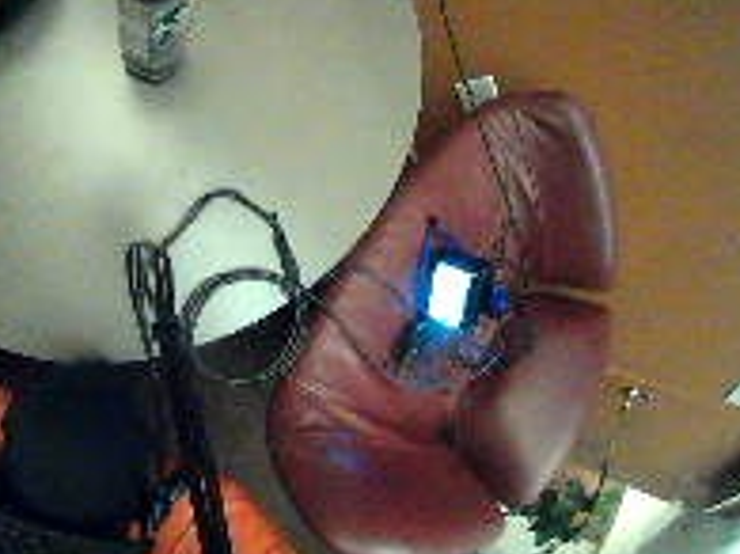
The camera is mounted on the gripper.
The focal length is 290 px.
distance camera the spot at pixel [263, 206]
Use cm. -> 33.2
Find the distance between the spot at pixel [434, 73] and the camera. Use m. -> 0.726
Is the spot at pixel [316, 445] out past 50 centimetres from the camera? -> No
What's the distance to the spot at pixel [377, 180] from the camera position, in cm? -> 44.3
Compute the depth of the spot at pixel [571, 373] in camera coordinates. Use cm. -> 70.5
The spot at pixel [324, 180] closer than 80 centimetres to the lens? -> Yes
